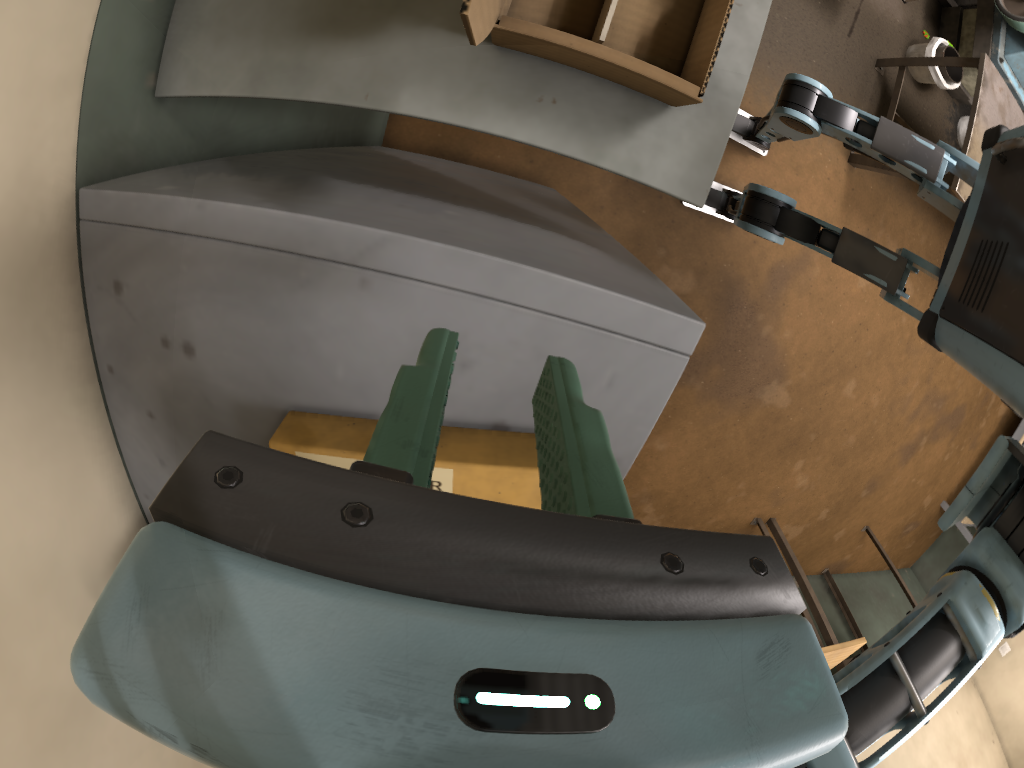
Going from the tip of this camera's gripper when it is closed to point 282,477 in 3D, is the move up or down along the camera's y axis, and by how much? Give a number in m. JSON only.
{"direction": "down", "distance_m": 0.020}

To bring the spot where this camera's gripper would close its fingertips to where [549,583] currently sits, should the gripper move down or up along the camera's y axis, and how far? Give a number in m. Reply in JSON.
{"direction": "down", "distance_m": 0.034}

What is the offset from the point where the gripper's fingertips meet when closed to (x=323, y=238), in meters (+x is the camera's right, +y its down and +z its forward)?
(-0.099, -0.074, 0.061)

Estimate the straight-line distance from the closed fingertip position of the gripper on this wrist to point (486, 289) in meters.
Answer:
0.093

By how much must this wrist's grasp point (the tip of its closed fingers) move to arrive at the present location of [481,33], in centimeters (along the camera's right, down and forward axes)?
(-0.8, -14.8, -0.7)

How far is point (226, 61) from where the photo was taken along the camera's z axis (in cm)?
20.8

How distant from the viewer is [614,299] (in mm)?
237

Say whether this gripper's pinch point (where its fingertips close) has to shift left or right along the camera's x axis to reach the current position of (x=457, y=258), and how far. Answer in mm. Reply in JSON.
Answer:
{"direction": "left", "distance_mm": 24}

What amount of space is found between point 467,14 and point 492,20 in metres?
0.080

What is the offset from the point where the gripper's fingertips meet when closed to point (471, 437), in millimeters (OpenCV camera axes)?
(-20, 40, 117)

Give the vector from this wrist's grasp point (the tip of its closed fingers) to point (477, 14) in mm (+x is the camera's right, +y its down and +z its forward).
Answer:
(-8, -132, -33)

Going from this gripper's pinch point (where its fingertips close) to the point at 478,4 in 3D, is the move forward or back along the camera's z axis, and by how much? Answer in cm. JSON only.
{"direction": "back", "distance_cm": 3.9}

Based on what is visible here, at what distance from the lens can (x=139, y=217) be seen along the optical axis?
19.3 cm

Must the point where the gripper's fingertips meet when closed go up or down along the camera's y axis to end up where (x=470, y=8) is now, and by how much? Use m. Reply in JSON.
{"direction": "up", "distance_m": 0.119}

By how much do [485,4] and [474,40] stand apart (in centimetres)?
1.7

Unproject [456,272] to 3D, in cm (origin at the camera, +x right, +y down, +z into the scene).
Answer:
(-3.0, -6.0, 22.7)

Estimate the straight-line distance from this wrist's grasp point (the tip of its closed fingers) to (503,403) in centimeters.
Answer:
12.0

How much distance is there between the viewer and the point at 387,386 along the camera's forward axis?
0.263 m

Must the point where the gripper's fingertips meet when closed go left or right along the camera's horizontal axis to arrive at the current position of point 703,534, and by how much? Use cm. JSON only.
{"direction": "right", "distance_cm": 4.1}

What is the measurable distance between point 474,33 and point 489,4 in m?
0.024
